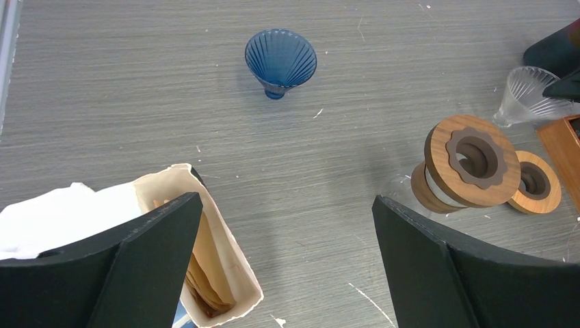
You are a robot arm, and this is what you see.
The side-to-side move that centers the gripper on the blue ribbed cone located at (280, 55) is 1 cm left.
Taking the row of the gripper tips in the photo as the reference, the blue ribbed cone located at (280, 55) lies above it.
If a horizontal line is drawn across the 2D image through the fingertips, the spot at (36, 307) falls below it.
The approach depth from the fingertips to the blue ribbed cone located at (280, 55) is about 31 cm.
